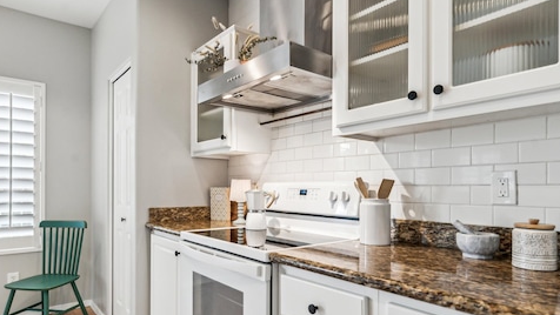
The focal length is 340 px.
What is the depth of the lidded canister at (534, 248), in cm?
108.4
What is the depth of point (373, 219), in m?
1.538
